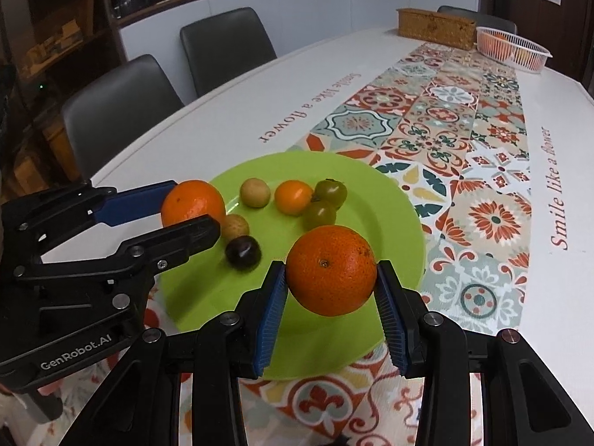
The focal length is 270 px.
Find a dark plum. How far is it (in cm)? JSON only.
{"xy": [242, 252], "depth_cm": 19.3}
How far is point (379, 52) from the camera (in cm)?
62.1
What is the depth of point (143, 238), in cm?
9.7
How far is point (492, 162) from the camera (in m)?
0.29
